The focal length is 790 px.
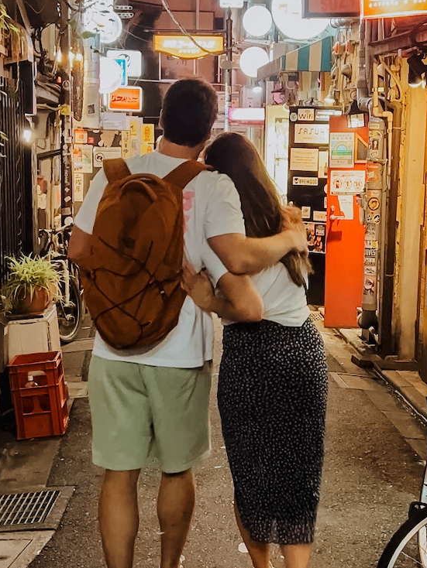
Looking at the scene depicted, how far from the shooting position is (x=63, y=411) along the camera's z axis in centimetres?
833

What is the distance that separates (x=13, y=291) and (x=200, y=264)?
5.12 metres

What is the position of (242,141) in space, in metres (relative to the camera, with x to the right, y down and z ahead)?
(0.16, -0.78, 4.25)

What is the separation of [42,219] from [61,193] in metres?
3.02

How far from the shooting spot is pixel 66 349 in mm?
12167

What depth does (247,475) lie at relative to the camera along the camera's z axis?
4.28 m

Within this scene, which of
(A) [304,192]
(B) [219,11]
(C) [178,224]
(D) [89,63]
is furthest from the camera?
(B) [219,11]

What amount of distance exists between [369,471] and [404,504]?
73cm

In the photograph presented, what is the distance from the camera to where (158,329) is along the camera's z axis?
13.4ft

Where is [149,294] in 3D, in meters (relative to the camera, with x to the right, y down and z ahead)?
(-0.33, 0.05, 4.05)

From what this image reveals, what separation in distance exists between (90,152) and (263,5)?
691 cm

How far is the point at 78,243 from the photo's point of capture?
421 centimetres

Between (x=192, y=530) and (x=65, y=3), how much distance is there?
34.9 feet

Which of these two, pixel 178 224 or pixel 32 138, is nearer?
pixel 178 224

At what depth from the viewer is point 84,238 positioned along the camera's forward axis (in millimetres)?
4205

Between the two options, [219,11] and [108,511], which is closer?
[108,511]

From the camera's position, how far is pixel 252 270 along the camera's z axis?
4004 mm

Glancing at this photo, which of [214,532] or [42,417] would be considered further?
[42,417]

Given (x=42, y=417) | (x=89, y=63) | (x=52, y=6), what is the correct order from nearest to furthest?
1. (x=42, y=417)
2. (x=52, y=6)
3. (x=89, y=63)

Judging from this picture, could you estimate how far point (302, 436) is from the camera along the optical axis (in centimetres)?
421

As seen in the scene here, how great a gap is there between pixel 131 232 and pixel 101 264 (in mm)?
239

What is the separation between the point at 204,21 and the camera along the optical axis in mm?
43716

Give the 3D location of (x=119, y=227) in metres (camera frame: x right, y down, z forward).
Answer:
(-0.47, -0.29, 3.98)
